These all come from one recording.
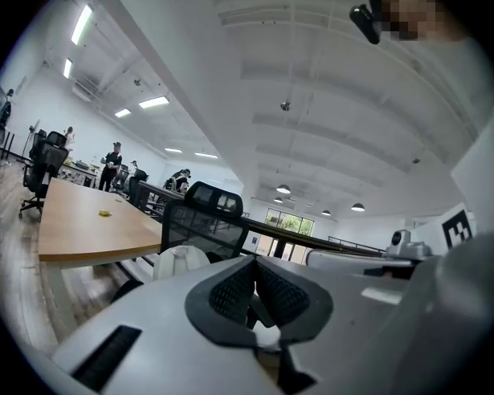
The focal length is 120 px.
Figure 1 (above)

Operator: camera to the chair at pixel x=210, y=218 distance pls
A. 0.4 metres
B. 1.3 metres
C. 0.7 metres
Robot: C
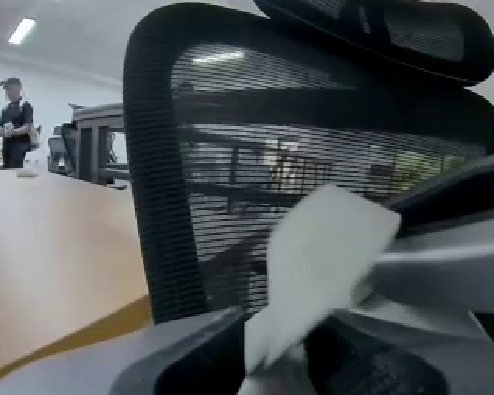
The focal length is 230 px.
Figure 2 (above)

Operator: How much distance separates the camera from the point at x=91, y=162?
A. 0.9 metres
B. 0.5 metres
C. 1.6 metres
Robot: A
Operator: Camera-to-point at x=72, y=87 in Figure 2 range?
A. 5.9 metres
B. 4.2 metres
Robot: B
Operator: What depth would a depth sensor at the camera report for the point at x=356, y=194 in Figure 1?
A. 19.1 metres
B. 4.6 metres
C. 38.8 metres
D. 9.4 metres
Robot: B
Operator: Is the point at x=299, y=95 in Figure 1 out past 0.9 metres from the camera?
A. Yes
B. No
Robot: A
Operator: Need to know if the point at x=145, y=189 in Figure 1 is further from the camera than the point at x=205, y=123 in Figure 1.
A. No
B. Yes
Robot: A
